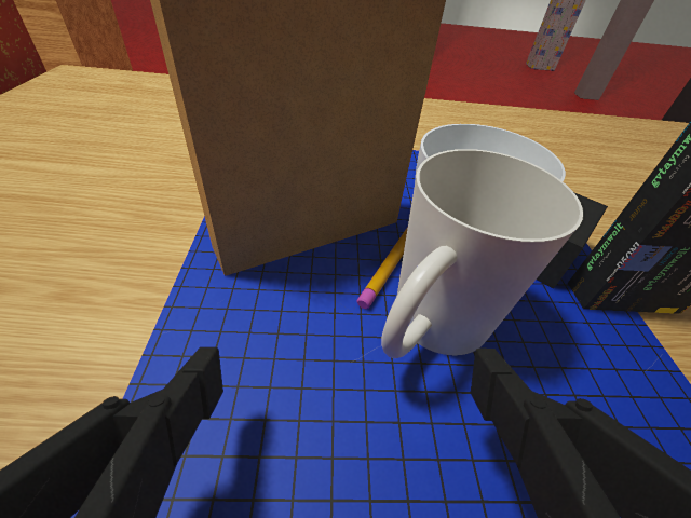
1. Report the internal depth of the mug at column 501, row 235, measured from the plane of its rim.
97 mm
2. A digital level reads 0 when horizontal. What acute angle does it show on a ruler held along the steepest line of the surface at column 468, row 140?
87°
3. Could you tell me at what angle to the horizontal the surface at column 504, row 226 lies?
86°
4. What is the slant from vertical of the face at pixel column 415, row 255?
4°
